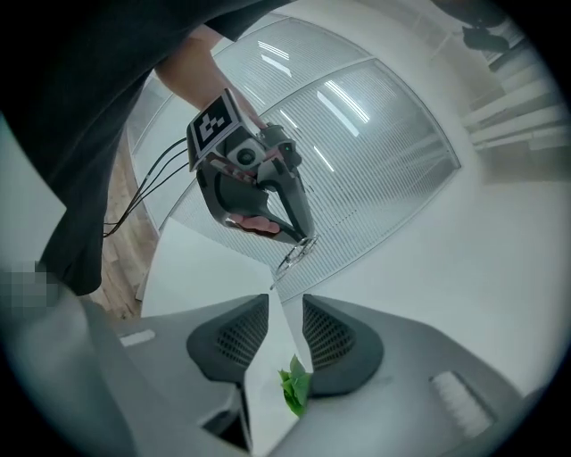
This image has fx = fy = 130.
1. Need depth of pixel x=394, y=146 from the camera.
58.3 centimetres
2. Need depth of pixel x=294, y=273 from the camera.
78.0 centimetres
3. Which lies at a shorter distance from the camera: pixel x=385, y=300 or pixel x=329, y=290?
pixel x=385, y=300
